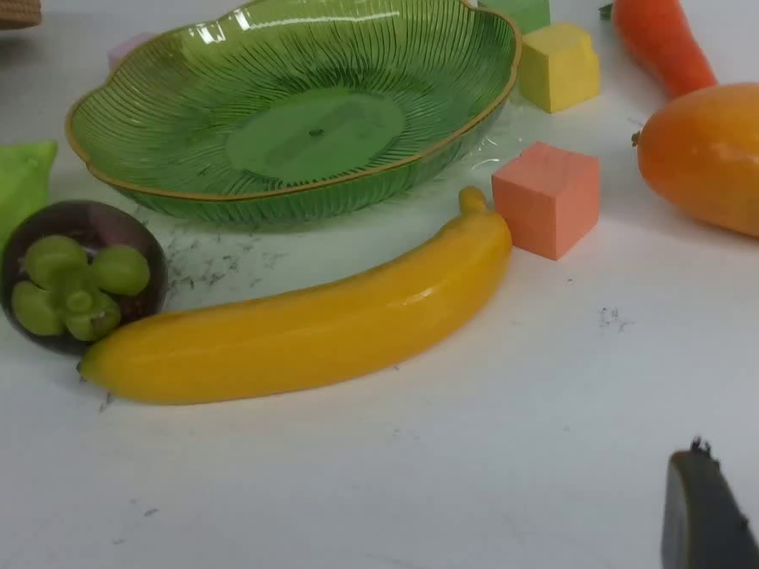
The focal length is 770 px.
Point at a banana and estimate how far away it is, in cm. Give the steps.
Location: (307, 327)
Opposite edges: (127, 399), (512, 243)
Span in the image = √((512 − 127)² + (399 − 243)²) = 415 px
True span ≈ 16.2 cm
Distance = focal length × true span ÷ span in the image = 770 × 16.2 ÷ 415 = 30.1 cm
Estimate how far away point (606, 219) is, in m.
0.36
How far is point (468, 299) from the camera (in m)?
0.30
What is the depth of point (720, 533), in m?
0.09
